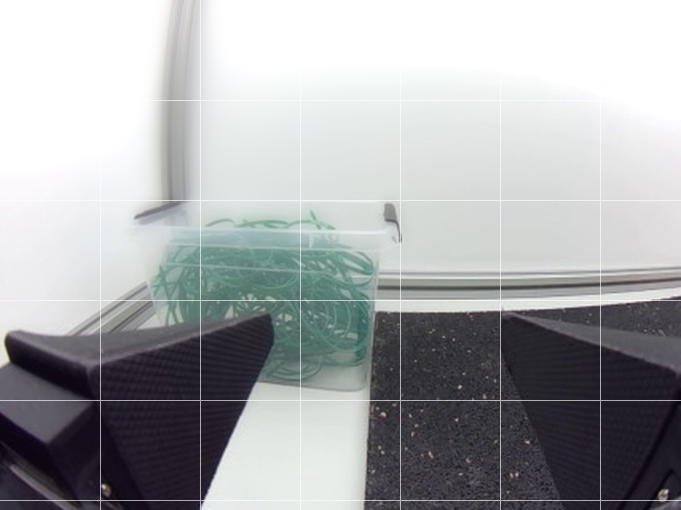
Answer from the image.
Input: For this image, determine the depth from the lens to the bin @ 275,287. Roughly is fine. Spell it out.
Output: thirty-three centimetres
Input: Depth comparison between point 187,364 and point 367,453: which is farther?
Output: point 367,453
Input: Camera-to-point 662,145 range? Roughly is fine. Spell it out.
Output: fifty centimetres
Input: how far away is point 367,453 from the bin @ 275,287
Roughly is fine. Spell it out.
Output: seventeen centimetres
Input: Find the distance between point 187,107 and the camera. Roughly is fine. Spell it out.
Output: fifty-nine centimetres
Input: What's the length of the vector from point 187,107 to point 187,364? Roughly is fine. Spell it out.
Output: sixty-five centimetres
